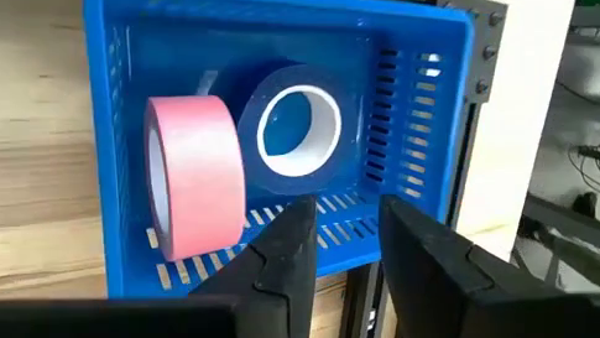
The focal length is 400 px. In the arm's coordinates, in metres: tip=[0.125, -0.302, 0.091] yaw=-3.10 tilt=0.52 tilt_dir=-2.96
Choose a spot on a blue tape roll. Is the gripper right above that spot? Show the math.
Blue tape roll: pixel (295, 110)
Spot straight below the gripper: (247, 136)
Gap right in the image ≈ 0.035 m
Gap up in the image ≈ 0.004 m
Image right, in the arm's axes = (cos(yaw), sin(yaw)) = (cos(-3.10), sin(-3.10)) = (-0.999, -0.042)
Image up, in the arm's axes = (-sin(yaw), cos(yaw)) = (0.042, -0.999)
Move = gap right · image right + gap up · image up = 0.035 · (-0.999, -0.042) + 0.004 · (0.042, -0.999) = (-0.035, -0.005) m
Target = tip + move = (0.125, -0.302) + (-0.035, -0.005) = (0.090, -0.307) m
Length of the move = √((-0.035)² + (-0.005)²) = 0.035 m
Lined up (within 0.02 m)? 0.035 ≥ 0.02, so no
